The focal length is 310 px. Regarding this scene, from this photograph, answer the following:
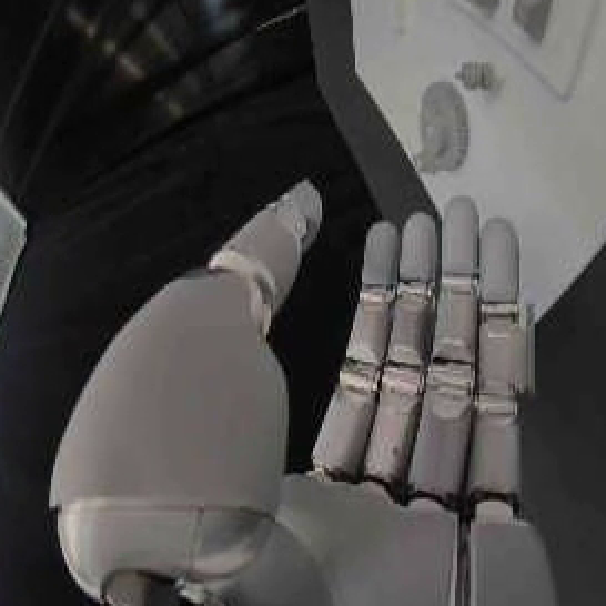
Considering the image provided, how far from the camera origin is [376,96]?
0.338 meters

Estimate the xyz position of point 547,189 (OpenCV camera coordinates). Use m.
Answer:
(0.131, -0.049, 0.128)

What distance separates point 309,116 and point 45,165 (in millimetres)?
1377

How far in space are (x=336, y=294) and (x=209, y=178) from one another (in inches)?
23.06

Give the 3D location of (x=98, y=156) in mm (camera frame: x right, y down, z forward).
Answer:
(-985, -572, 1212)

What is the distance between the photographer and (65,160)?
1.193 metres

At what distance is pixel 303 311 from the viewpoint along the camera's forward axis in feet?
2.426

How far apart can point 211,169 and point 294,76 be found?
0.441m

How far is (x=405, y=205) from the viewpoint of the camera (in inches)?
14.41

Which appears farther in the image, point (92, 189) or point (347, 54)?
point (92, 189)

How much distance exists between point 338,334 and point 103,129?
4.212 ft

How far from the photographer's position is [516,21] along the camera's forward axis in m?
0.092

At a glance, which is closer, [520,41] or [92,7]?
[520,41]

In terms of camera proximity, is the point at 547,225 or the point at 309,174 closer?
the point at 547,225

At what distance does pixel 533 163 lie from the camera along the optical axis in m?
0.133

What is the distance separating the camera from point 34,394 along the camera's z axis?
0.856 metres

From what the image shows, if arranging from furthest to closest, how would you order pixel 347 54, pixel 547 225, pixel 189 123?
pixel 189 123 → pixel 347 54 → pixel 547 225

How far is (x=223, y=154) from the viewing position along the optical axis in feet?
3.379

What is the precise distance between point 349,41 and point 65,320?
3.849 feet

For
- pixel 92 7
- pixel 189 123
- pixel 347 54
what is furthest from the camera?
pixel 189 123

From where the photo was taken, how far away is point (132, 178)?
3.773ft

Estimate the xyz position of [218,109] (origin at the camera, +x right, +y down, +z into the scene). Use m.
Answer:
(-0.349, -0.645, 1.143)

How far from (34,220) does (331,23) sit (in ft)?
6.165
